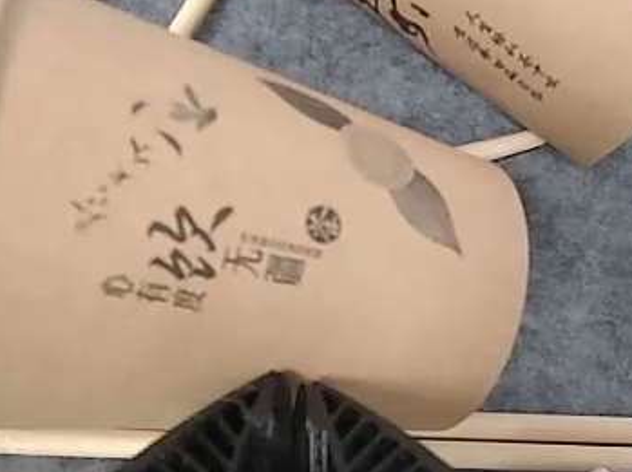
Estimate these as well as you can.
Estimate the distance from the camera to the mid cup at (x=210, y=254).
It's roughly 10.9 cm from the lens.

Can you estimate how far point (x=622, y=69) is from the mid cup at (x=210, y=254)?
roughly 9.4 cm

Point (x=622, y=69) vs point (x=247, y=123): is the first one farther from the camera?
Yep

What's the distance to point (x=354, y=205) from the camera position?
About 11.8 cm.

Quick one: depth of point (x=368, y=281)?
It's roughly 11.9 cm from the lens.

Point (x=482, y=102) nearer to the lens than point (x=20, y=75)?
Nope

